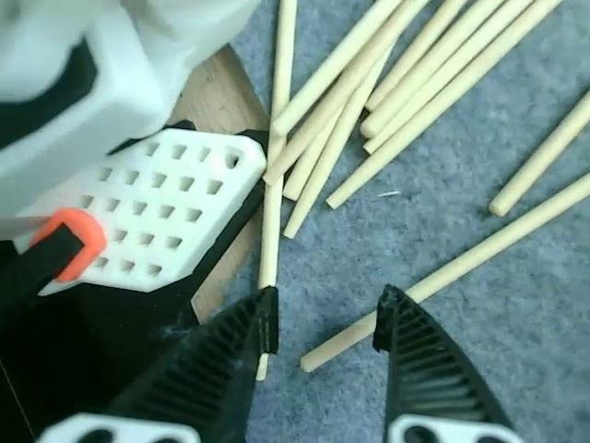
Operator: From the camera, how far is the spot at (415, 285), in metres? A rough figure will do.
Robot: Approximately 0.14 meters.
Operator: What is the distance between the camera and the spot at (286, 158), in metres? A rough figure will do.
Robot: Approximately 0.14 meters.
Operator: Let me know the depth of the spot at (474, 313). Answer in metres. A rough figure will do.
Robot: Approximately 0.14 meters.
Operator: Please compute the straight-line distance between the spot at (510, 342) and the spot at (415, 285). Answer in metres. A rough figure will do.
Robot: Approximately 0.04 meters.
Operator: What distance separates the spot at (510, 342) from the camera, in metres? A rough figure will do.
Robot: Approximately 0.14 meters.
Operator: Find the distance between the spot at (52, 236) and the camera. Answer in metres. A rough figure will do.
Robot: Approximately 0.13 meters.
